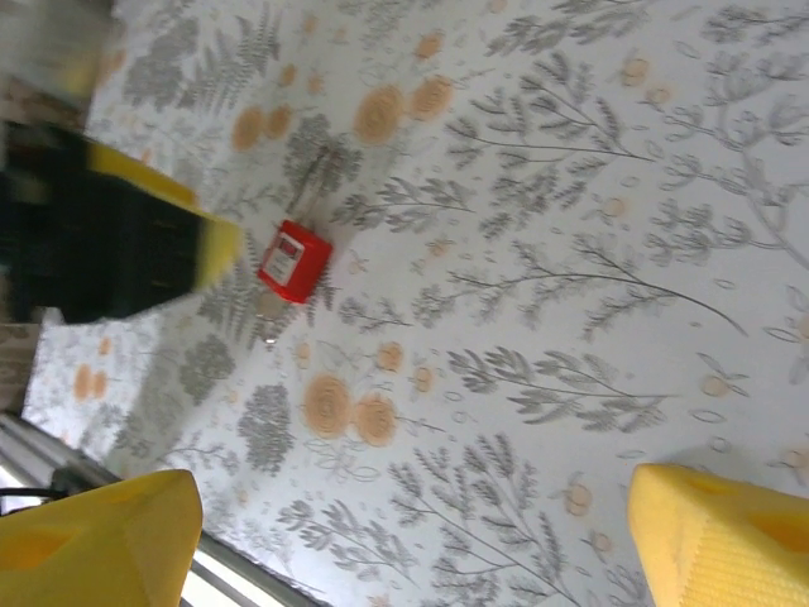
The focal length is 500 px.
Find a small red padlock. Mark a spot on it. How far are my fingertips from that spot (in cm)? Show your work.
Where the fingertips would meet: pixel (414, 491), depth ≈ 9.3 cm
Small red padlock: pixel (296, 259), depth ≈ 32.3 cm
Forward = object depth - fingertip depth = 32.3 - 9.3 = 23.0 cm
Right of the fingertips ≈ -7.4 cm
Down from the fingertips ≈ -6.4 cm
Distance = sqrt(forward^2 + right^2 + down^2) = sqrt(23.0^2 + (-7.4)^2 + (-6.4)^2) = 25.0 cm
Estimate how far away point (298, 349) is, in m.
0.34
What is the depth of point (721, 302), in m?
0.20
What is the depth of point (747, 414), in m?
0.19
